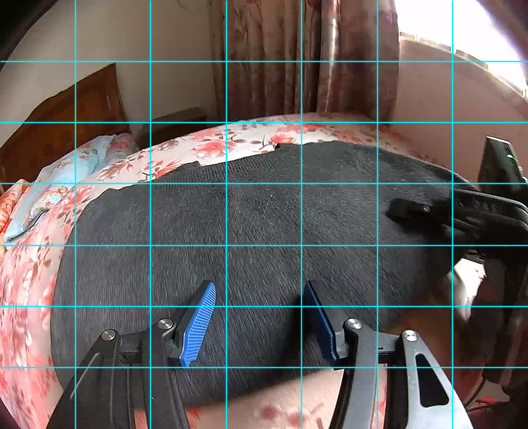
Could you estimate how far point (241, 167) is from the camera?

22.5 centimetres

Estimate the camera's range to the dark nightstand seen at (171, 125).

118.1 centimetres

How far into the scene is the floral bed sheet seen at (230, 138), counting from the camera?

35.3 centimetres

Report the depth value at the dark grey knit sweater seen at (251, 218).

16.4 centimetres

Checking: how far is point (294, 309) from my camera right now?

11.3 centimetres

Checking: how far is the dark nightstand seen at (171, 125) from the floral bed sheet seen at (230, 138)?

114.0 centimetres

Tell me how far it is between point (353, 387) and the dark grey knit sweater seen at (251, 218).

14.0 centimetres

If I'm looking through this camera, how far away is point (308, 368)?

9.2 centimetres

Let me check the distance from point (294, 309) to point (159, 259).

10.3 centimetres

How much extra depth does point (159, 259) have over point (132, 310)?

2.6 centimetres

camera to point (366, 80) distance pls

42.1 centimetres

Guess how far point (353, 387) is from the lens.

4.1 centimetres

